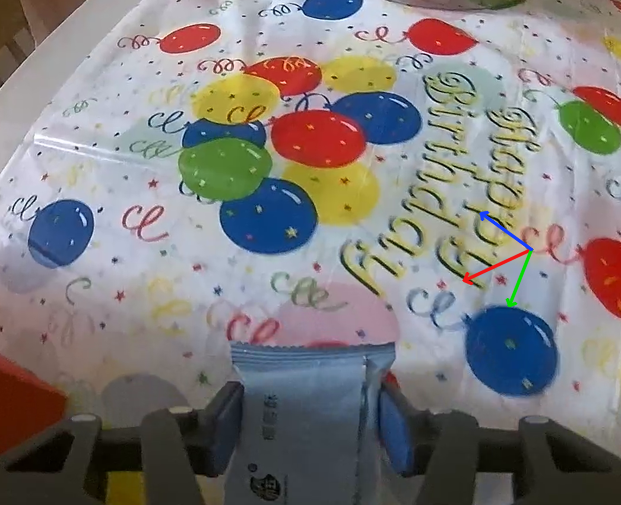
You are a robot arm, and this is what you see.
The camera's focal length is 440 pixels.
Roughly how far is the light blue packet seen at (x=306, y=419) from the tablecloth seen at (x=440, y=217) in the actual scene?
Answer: 11.6 centimeters
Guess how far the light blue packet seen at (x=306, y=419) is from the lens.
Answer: 12.5 centimeters
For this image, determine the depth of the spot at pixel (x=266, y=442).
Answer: 12.3 centimeters
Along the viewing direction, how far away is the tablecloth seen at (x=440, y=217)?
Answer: 19.8 centimeters
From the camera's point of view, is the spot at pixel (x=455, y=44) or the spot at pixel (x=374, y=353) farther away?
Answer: the spot at pixel (x=455, y=44)
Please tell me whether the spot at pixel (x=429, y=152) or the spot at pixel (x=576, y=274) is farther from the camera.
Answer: the spot at pixel (x=429, y=152)
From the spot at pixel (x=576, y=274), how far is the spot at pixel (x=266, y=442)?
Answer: 15.3 centimeters
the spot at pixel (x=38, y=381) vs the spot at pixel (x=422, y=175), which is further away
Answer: the spot at pixel (x=422, y=175)
